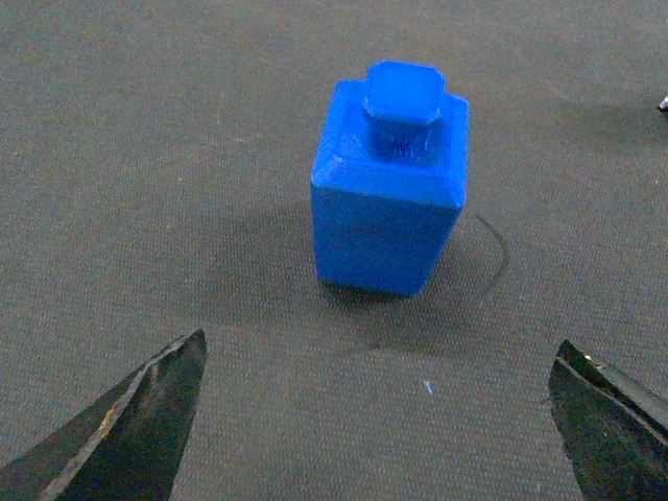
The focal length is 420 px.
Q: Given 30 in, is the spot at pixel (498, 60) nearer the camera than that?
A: yes
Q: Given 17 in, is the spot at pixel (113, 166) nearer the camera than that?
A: yes
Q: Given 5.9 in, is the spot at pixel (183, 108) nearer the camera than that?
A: no
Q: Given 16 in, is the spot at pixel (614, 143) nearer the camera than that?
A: yes
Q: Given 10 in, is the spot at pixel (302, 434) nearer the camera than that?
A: yes
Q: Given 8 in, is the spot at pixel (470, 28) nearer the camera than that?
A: no
